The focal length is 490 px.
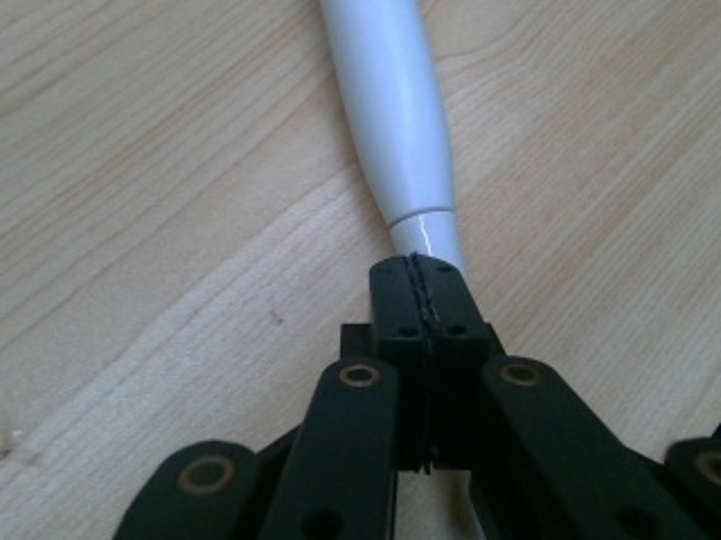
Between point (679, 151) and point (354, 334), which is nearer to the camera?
point (354, 334)

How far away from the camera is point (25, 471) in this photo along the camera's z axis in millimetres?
105

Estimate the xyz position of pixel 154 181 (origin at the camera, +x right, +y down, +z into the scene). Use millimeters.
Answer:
(-53, -23, 124)

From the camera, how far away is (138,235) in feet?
0.395

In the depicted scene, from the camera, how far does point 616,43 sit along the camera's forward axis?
15.3 centimetres

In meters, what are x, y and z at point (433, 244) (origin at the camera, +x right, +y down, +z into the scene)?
(0.015, -0.005, 0.100)

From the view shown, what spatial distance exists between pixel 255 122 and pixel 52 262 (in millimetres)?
61

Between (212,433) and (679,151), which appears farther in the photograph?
(679,151)

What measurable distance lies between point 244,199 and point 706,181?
134mm

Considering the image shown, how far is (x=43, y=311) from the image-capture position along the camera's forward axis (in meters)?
0.113

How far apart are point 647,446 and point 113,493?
0.128m

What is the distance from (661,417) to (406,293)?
0.085 m

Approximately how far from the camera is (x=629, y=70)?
151mm

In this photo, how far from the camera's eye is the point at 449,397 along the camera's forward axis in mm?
79

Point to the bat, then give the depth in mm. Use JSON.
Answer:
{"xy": [393, 124], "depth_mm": 122}

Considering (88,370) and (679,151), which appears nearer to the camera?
(88,370)

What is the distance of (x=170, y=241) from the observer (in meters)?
0.121

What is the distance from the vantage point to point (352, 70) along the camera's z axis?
12.6cm
